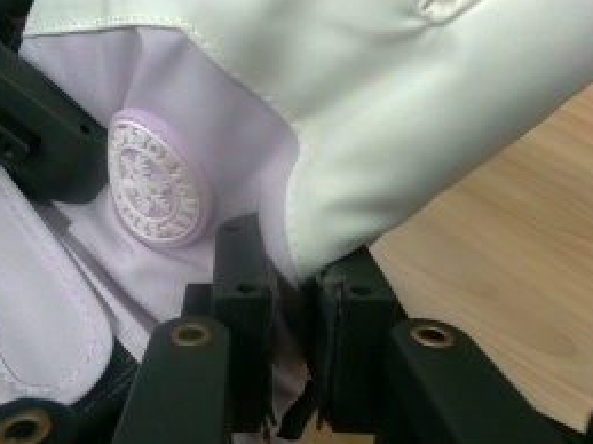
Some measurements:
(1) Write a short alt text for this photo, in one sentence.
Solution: Black gripper jaws pinch a lilac and cream item with a round raised emblem, above a wood-grain surface.
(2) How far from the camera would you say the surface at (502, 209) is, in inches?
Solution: 11.4
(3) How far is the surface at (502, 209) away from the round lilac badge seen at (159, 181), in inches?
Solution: 9.7
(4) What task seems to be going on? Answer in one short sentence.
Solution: A gripper seems to be grasping a piece of soft lilac and cream material.
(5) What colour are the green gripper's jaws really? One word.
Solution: Black
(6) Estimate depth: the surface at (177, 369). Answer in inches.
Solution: 2.3
